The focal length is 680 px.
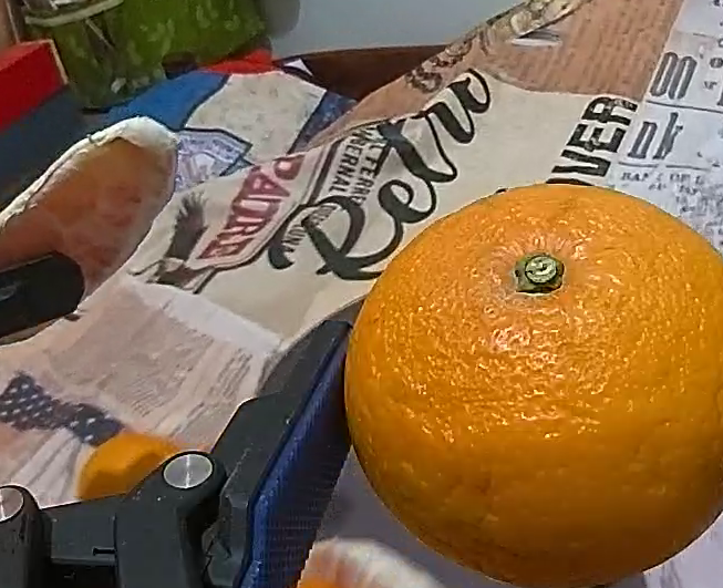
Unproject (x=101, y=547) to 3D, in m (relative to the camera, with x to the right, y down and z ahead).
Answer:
(-0.035, 0.033, 0.080)

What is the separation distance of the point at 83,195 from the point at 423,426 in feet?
0.469

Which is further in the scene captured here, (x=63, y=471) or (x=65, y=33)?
(x=65, y=33)

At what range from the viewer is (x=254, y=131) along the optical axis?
3.371ft

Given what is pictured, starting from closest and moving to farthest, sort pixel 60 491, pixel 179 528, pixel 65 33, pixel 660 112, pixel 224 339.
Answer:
pixel 179 528
pixel 60 491
pixel 224 339
pixel 660 112
pixel 65 33

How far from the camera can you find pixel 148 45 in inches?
59.16

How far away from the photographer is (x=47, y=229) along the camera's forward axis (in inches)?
7.45

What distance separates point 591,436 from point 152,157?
0.154 metres

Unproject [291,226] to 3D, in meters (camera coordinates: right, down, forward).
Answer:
(-0.049, -0.045, 0.475)

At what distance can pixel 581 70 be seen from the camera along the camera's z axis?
54.5 centimetres

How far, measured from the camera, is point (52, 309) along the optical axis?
0.633ft

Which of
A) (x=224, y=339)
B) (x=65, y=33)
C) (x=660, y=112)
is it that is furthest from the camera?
(x=65, y=33)

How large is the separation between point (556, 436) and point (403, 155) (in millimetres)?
473

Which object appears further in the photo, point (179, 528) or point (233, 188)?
point (233, 188)

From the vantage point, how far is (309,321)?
1.289 ft

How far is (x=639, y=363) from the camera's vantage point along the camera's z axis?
3.08 inches

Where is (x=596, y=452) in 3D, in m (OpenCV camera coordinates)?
(0.027, 0.020, 0.077)

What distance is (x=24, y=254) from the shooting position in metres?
0.189

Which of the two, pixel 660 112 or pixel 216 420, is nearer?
pixel 216 420

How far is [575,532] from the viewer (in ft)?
0.265

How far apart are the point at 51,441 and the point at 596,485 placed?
35.6cm

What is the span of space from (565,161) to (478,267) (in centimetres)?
42.9

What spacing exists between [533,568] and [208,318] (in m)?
0.339
